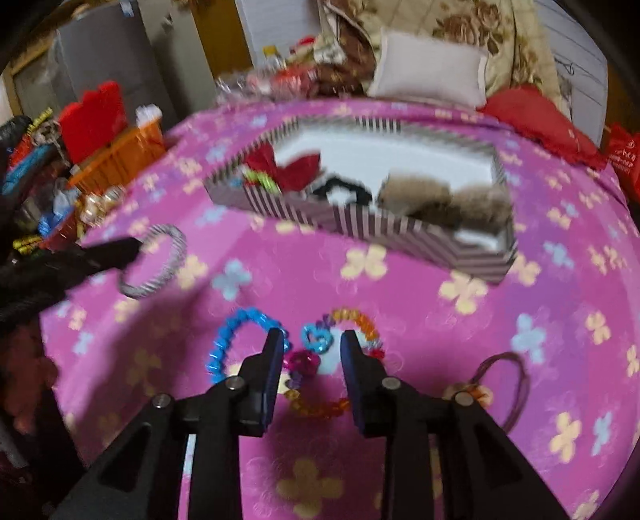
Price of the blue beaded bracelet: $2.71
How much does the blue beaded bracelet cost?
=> The blue beaded bracelet costs $2.71.
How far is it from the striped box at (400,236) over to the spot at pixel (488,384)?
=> Roughly 12.6 centimetres.
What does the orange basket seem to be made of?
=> It seems to be made of plastic.
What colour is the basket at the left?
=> Orange
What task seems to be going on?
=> Picking up hair ties and bracelets, perhaps to tidy them into the box
